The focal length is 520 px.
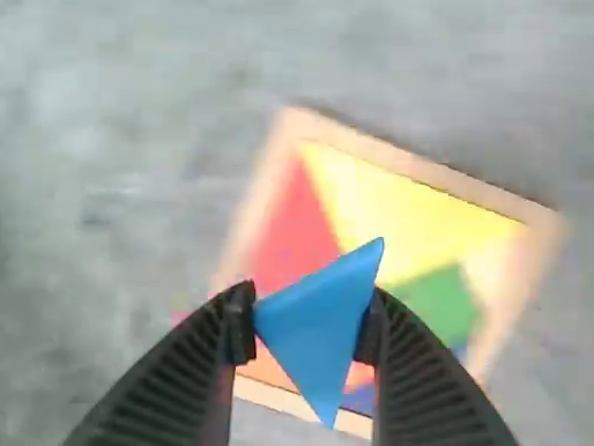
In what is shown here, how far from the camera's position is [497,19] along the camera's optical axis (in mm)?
202

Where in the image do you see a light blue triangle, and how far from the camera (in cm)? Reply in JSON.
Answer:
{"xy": [319, 324], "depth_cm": 12.1}

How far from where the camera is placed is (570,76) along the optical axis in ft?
0.670

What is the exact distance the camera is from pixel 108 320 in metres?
0.235

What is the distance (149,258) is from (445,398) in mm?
165

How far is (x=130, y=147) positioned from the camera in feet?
0.724

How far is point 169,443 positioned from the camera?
8.2 centimetres

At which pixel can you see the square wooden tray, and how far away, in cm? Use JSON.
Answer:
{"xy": [411, 160], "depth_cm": 21.3}

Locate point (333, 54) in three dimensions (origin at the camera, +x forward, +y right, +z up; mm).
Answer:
(209, 15, 68)

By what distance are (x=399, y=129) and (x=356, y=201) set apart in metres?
0.034

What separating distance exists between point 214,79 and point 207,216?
5.7 cm

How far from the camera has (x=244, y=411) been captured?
0.238 m

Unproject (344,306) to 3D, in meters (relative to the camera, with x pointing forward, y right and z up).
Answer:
(0.120, 0.011, -0.019)

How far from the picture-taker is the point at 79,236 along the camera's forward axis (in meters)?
0.229

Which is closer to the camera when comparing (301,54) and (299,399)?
(301,54)

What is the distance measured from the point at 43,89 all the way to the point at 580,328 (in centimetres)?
24.7

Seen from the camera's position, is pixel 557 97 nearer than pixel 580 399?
Yes

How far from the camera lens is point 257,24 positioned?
20.9 cm

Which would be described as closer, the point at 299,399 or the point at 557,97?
the point at 557,97
